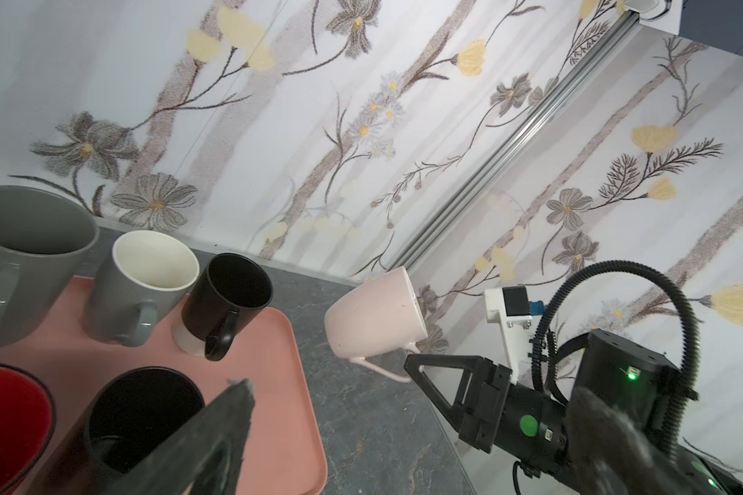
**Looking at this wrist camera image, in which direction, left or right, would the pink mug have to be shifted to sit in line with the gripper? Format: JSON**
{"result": "right"}

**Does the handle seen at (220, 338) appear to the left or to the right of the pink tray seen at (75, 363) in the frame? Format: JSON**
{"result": "right"}

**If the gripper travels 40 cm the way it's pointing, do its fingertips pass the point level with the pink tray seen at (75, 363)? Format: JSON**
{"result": true}

